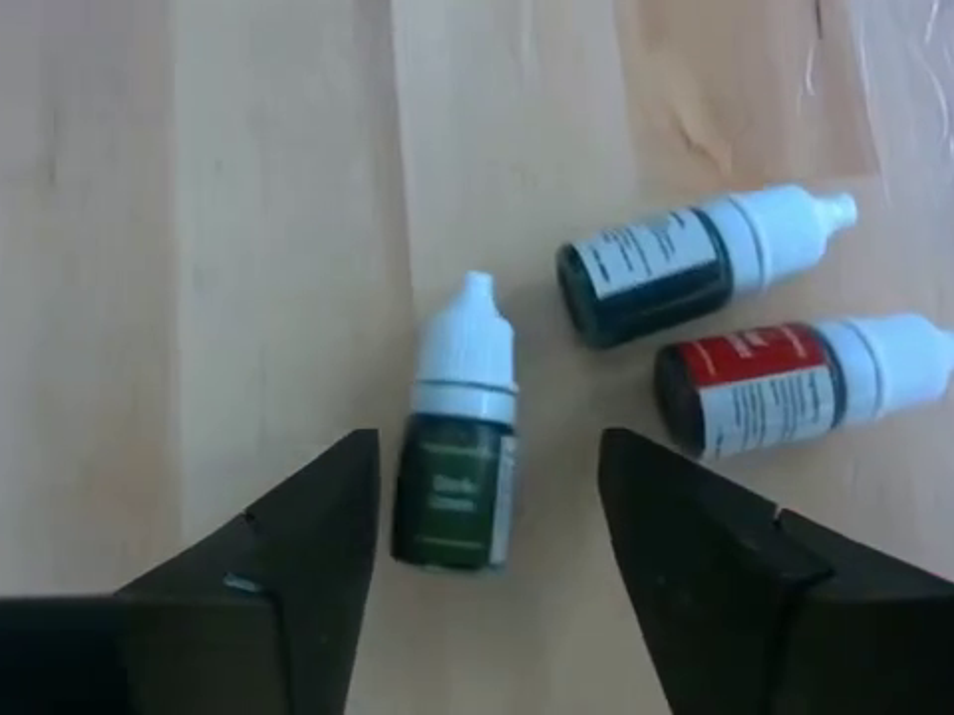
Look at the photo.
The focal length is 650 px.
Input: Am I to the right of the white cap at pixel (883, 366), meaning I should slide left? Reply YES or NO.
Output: NO
